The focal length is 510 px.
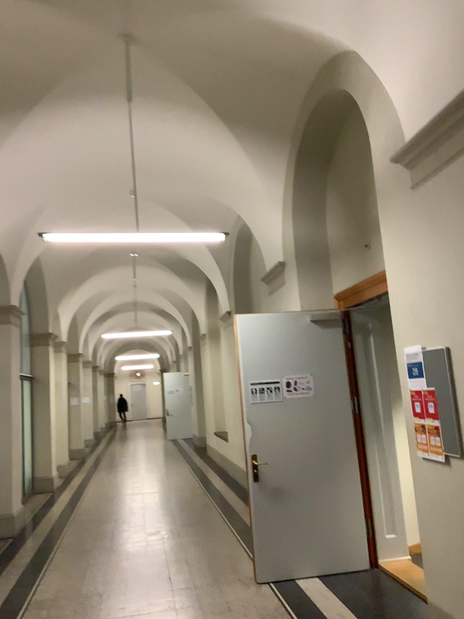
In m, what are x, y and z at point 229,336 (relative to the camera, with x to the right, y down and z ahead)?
(-0.01, 0.32, 4.87)

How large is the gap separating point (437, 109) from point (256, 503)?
11.2ft

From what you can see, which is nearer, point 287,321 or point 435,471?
point 435,471

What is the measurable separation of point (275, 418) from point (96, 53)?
3659mm

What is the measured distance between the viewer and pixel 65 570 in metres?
4.70

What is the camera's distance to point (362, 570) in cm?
439

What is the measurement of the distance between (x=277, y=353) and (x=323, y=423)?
766mm

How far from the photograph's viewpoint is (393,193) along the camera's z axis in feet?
10.8

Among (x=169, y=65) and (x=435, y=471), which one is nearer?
(x=435, y=471)

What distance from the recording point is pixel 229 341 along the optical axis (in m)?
4.88

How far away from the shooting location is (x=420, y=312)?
305 cm

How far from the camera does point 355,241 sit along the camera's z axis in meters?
4.66

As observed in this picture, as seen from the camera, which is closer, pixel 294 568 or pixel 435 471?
pixel 435 471

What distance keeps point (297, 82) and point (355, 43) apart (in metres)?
1.29

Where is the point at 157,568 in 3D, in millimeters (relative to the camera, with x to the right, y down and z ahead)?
(-669, 2405, 4660)

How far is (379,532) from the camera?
4680 mm

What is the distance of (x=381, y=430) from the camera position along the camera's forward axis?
485 centimetres

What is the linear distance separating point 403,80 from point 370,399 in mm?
2908

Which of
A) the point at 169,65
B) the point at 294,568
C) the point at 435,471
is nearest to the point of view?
the point at 435,471

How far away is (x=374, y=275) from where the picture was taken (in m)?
4.15

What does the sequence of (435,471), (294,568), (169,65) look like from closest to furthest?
1. (435,471)
2. (294,568)
3. (169,65)

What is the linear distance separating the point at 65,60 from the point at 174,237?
194 centimetres

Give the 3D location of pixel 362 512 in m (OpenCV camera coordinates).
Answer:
(1.18, 1.88, 4.62)
